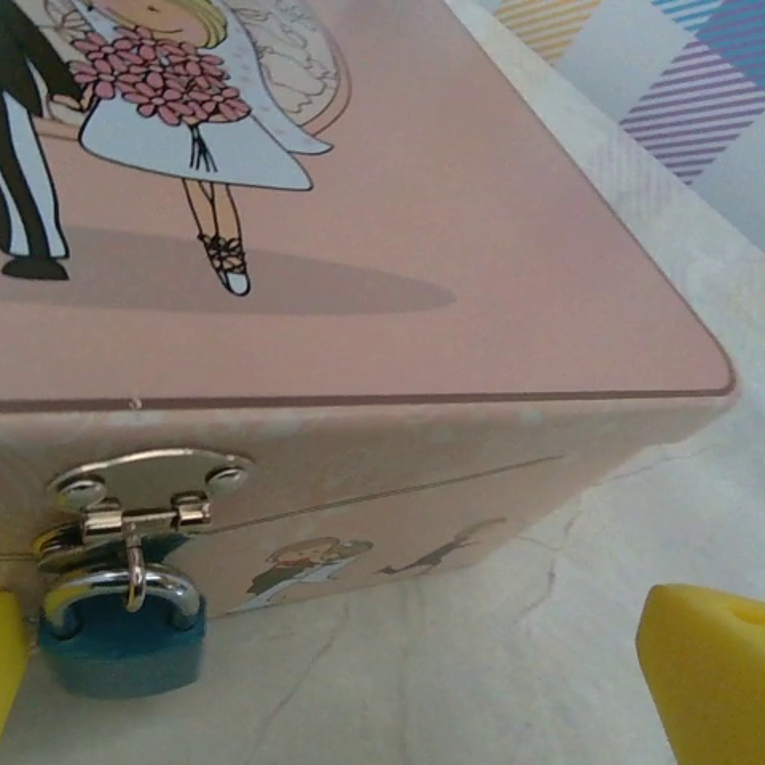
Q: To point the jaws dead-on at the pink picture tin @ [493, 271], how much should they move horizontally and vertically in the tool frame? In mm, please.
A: Go 29 mm right and 42 mm up.
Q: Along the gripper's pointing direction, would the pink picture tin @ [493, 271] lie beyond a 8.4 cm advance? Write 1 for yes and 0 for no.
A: 0
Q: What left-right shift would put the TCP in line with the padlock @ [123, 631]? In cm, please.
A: Roughly 3.1 cm left.
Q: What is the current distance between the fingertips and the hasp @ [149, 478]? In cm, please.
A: approx 3.8 cm
